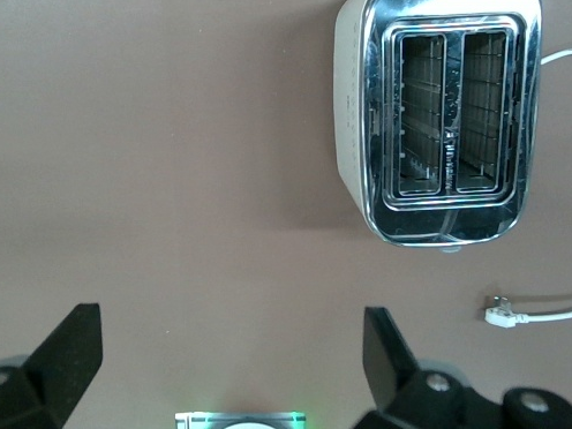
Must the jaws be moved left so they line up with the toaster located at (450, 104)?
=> Nope
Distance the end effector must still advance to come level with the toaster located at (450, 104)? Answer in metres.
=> Around 0.227 metres
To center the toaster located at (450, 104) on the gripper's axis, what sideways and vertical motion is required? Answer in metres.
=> 0.171 metres to the right / 0.077 metres up
